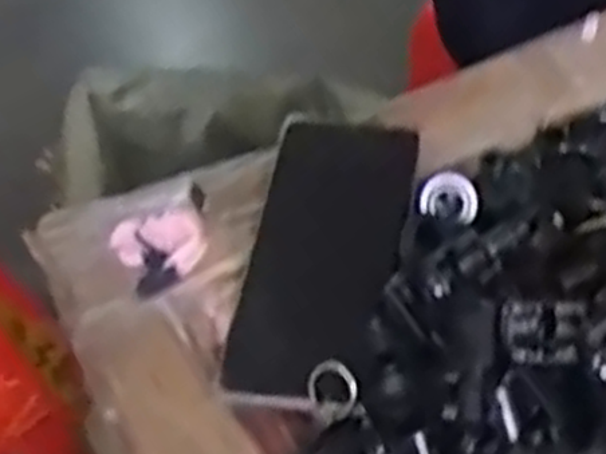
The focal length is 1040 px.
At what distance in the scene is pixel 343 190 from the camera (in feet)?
1.705

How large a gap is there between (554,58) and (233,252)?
0.717 feet

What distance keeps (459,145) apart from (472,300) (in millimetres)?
146

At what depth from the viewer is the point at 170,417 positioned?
473mm

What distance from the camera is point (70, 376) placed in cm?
109.4

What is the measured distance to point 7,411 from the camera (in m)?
1.011

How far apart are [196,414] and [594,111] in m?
0.268

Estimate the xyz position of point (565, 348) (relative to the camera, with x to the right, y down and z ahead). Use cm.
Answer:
(10.4, 4.9, 40.3)

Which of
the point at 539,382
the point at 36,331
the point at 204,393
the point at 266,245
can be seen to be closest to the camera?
the point at 539,382

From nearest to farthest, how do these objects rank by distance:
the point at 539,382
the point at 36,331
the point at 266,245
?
the point at 539,382 < the point at 266,245 < the point at 36,331

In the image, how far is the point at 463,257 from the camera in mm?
447

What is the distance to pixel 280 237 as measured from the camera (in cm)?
52.3

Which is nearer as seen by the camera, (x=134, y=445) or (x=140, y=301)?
(x=134, y=445)

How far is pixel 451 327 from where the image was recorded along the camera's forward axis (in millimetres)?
431

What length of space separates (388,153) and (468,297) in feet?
0.406

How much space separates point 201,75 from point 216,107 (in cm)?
3.3

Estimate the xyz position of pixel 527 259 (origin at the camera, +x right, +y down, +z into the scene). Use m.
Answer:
(0.100, 0.014, 0.454)

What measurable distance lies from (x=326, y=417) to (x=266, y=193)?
136 mm

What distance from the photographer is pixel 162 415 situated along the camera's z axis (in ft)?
1.561

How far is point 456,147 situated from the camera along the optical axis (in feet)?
1.806

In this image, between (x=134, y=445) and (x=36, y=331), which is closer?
(x=134, y=445)

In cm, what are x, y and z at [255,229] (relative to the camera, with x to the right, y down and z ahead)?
(-2.3, 0.1, 53.5)
